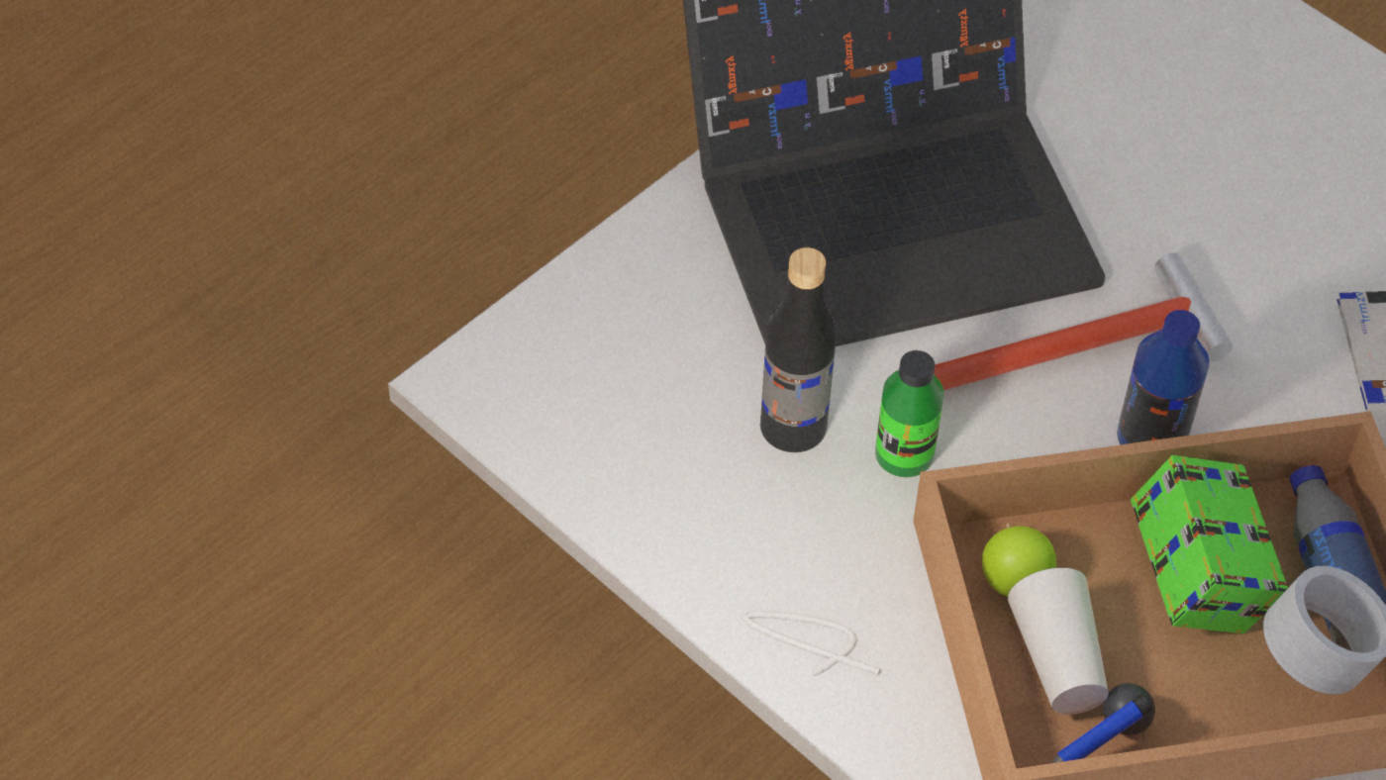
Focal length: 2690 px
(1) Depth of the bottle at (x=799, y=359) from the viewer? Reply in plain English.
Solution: About 227 centimetres.
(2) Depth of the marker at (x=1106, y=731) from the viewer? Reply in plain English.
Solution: About 217 centimetres.
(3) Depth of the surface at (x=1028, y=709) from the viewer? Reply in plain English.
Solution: About 223 centimetres.
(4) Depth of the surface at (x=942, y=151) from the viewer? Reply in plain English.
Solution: About 258 centimetres.
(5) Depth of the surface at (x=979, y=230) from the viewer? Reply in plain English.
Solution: About 252 centimetres.
